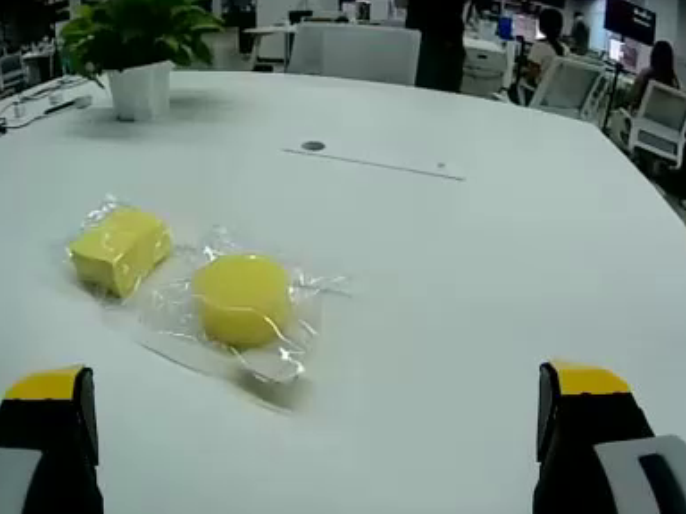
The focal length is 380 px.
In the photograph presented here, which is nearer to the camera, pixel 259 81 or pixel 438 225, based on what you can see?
pixel 438 225

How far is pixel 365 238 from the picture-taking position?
1.307 ft

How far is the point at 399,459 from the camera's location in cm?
21.3

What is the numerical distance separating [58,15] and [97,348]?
19.011 feet

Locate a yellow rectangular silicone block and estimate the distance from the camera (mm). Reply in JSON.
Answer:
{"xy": [118, 248], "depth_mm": 295}

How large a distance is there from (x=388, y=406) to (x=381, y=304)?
10.0 cm

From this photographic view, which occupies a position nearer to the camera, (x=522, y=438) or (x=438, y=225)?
(x=522, y=438)

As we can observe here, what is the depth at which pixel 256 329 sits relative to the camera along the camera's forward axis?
269 mm

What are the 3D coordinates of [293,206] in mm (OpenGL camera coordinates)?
(-58, 60, -443)

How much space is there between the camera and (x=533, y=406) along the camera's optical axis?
0.240m

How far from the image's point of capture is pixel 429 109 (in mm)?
806

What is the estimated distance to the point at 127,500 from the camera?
16.7 centimetres

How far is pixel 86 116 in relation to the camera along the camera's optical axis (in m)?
0.748

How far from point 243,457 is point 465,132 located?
26.60 inches

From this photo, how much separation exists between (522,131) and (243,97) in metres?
0.664

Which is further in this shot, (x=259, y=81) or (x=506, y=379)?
(x=259, y=81)

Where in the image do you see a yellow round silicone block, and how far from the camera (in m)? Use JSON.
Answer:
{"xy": [243, 298], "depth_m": 0.267}

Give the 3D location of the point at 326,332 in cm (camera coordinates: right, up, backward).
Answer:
(-1.3, -6.1, -29.6)

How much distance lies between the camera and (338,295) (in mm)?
329
